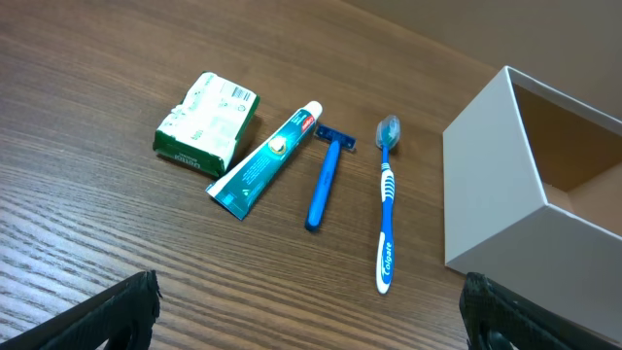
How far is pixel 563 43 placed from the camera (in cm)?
53.3

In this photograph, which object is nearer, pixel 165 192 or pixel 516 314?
pixel 516 314

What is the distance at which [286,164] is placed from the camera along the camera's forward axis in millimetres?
283

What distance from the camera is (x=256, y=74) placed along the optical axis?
346 millimetres

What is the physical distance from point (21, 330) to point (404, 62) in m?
0.497

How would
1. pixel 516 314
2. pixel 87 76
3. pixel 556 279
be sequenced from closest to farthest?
pixel 516 314, pixel 556 279, pixel 87 76

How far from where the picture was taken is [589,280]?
0.754 feet

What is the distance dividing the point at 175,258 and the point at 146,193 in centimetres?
5.4

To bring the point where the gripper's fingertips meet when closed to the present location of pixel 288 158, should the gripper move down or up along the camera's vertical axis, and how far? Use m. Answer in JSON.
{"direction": "up", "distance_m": 0.049}

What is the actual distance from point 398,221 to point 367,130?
0.112 metres

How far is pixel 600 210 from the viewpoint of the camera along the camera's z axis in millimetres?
352

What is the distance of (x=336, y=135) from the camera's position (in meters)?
0.310

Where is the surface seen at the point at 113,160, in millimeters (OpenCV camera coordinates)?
(-147, -11, 231)

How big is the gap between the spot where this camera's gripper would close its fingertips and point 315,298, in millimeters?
134

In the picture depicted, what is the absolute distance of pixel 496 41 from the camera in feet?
1.806

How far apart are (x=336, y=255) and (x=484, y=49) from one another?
0.521 m

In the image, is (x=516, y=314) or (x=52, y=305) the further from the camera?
(x=52, y=305)

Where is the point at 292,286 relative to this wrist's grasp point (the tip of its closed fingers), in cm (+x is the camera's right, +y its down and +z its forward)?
(-1.3, 4.3, 12.4)

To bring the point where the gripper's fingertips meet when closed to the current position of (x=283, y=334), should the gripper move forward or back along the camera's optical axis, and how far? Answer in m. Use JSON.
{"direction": "forward", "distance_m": 0.104}

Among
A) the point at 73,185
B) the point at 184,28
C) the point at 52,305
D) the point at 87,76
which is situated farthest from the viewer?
the point at 184,28

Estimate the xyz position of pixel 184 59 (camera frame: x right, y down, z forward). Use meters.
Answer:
(-0.131, -0.119, 0.322)

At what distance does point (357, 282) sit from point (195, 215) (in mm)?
129

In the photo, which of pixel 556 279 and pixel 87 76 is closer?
pixel 556 279

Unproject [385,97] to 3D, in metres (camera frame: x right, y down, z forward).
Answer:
(0.093, -0.100, 0.400)

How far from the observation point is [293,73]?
36.9 centimetres

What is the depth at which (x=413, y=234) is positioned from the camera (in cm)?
28.1

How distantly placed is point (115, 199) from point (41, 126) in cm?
8.3
